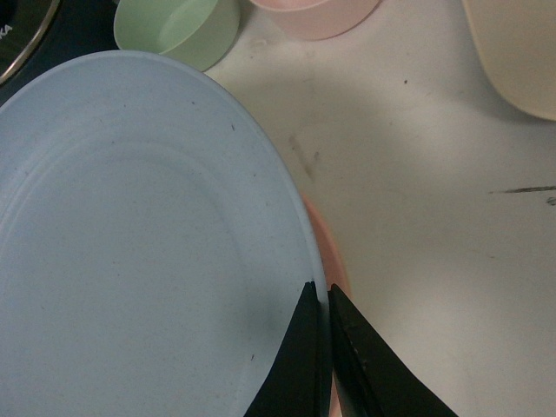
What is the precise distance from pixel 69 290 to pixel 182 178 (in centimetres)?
7.8

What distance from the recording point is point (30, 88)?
0.533 feet

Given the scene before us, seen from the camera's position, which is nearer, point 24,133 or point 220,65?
point 24,133

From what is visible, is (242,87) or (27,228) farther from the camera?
(242,87)

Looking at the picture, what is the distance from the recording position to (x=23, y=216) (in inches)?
7.11

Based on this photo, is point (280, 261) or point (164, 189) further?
point (164, 189)

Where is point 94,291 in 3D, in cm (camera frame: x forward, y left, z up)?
(15.5, 8.3, -3.6)

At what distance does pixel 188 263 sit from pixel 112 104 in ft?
0.276

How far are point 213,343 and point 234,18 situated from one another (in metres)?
0.269

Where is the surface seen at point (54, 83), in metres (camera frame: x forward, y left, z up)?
(0.161, 0.105, 0.061)

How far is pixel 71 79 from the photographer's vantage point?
6.23 inches

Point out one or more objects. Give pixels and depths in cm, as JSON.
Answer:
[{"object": "blue plate", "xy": [140, 261], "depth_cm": 14.7}, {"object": "green bowl", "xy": [175, 29], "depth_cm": 33.3}, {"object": "pink bowl", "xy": [313, 13], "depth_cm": 23.8}]

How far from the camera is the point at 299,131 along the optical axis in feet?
0.835

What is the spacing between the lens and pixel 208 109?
0.133m

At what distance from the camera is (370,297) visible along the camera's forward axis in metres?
0.202

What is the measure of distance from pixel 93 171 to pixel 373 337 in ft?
0.502

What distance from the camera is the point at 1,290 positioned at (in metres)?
0.176

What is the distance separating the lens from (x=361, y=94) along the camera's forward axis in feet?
0.793
